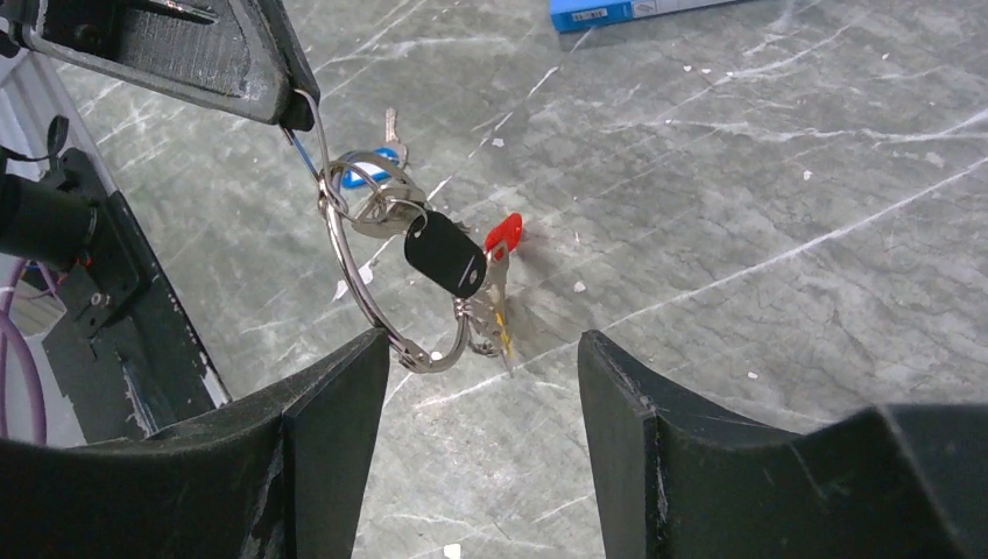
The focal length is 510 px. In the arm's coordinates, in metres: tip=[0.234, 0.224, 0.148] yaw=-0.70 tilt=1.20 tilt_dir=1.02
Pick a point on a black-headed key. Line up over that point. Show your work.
Black-headed key: pixel (446, 260)
Where the gripper would land: (581, 382)
Offset right in the image: about -0.023 m
Offset up in the image: about 0.033 m
Image right, in the arm's axes = (cos(yaw), sin(yaw)) = (cos(-0.70), sin(-0.70)) = (0.765, -0.644)
Image up, in the arm's axes = (-sin(yaw), cos(yaw)) = (0.644, 0.765)
Move = offset right * image right + offset up * image up = -0.023 * (0.765, -0.644) + 0.033 * (0.644, 0.765) = (0.004, 0.040) m
Target = tip + move = (0.234, 0.224) + (0.004, 0.040) = (0.238, 0.264) m
Distance to move = sqrt(0.004^2 + 0.040^2) = 0.040 m
Lined up already (within 0.02 m)? 0.040 >= 0.02, so no
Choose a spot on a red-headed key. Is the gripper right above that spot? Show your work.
Red-headed key: pixel (503, 233)
Where the gripper would land: (581, 382)
Offset right in the image: about -0.036 m
Offset up in the image: about 0.082 m
Image right, in the arm's axes = (cos(yaw), sin(yaw)) = (cos(-0.70), sin(-0.70)) = (0.765, -0.644)
Image up, in the arm's axes = (-sin(yaw), cos(yaw)) = (0.644, 0.765)
Move = offset right * image right + offset up * image up = -0.036 * (0.765, -0.644) + 0.082 * (0.644, 0.765) = (0.025, 0.086) m
Target = tip + move = (0.234, 0.224) + (0.025, 0.086) = (0.259, 0.310) m
Distance to move = sqrt(0.025^2 + 0.086^2) = 0.090 m
Lined up (within 0.02 m)? 0.090 >= 0.02, so no
